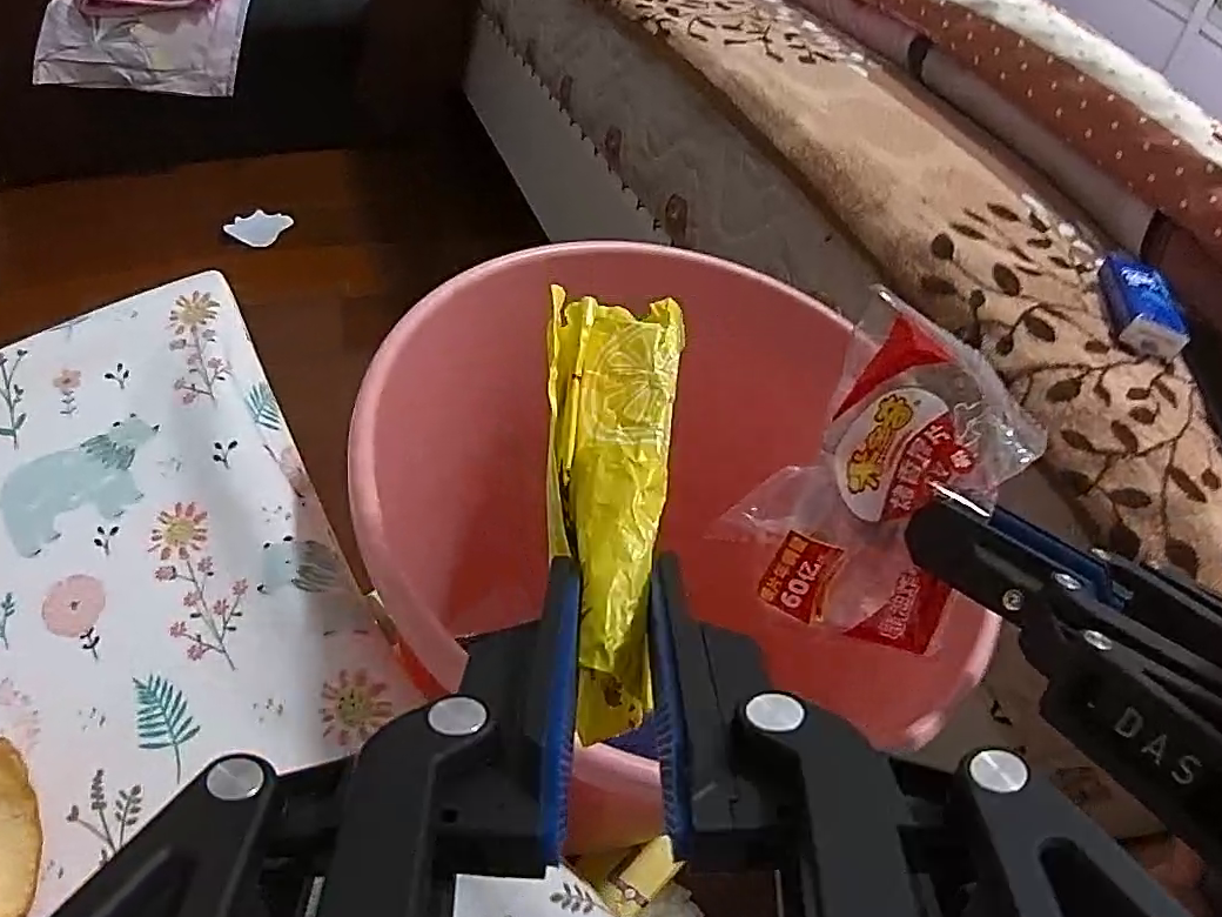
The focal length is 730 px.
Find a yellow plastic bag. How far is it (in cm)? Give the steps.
Pixel: (613, 447)
Edges: (548, 514), (659, 524)
Size in the image = sqrt((659 - 548)**2 + (524 - 514)**2) = 111 px
Real size ~ 2.0 cm
Distance = focal length * real size / size in the image = 730 * 2.0 / 111 = 13.2 cm
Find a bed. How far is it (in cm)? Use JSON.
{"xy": [860, 139], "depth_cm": 53.9}
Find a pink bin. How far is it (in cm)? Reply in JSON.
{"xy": [413, 470], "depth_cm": 23.2}
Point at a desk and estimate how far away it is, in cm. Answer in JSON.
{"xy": [73, 494], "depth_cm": 19.1}
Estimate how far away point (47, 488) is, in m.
0.188
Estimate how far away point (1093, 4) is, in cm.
203.5
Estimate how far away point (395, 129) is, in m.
1.234
